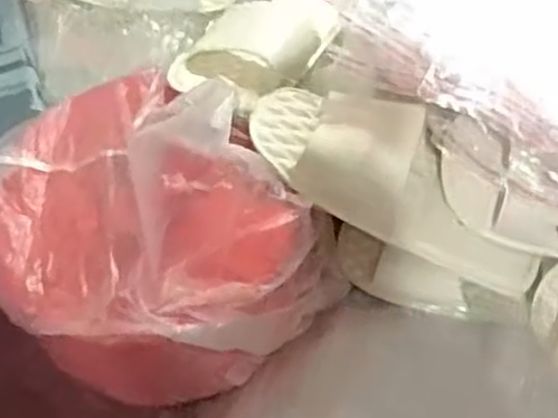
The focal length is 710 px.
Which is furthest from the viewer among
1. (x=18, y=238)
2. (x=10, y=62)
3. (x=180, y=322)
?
(x=10, y=62)

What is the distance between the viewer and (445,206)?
1.951ft

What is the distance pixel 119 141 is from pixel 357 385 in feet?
0.956

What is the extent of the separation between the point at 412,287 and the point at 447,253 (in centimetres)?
5.6

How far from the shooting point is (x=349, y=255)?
2.140ft

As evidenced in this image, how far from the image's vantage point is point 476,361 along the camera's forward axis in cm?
58.2

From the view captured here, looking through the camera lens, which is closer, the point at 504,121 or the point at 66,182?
the point at 504,121

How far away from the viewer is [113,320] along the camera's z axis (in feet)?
1.550

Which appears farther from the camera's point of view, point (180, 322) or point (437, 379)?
point (437, 379)

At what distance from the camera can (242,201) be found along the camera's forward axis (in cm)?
51.5

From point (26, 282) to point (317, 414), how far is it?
24.7 centimetres

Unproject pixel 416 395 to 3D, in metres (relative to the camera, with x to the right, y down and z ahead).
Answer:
(0.111, 0.149, 0.577)

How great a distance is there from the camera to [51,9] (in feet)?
2.802

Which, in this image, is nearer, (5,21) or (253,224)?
(253,224)

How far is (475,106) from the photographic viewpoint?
492 mm

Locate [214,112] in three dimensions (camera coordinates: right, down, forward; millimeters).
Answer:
(-48, -71, 518)

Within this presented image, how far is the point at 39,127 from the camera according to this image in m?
0.636

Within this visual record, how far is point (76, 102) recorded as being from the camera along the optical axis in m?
0.651

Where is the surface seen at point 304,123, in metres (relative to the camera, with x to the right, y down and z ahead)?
(0.022, -0.074, 0.608)

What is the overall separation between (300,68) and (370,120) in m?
0.117

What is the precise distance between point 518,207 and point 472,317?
0.328ft

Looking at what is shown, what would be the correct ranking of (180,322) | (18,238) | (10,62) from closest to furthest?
(180,322), (18,238), (10,62)

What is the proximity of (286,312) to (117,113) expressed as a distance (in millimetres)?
242
